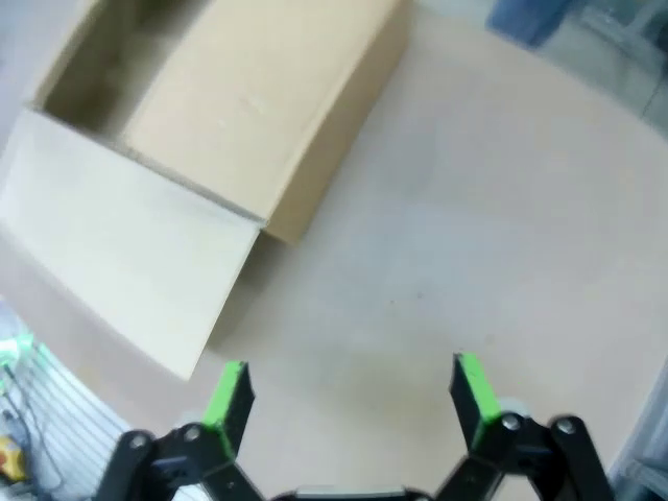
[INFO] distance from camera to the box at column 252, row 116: 24 cm
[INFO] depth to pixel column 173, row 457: 8 cm
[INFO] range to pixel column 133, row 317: 26 cm
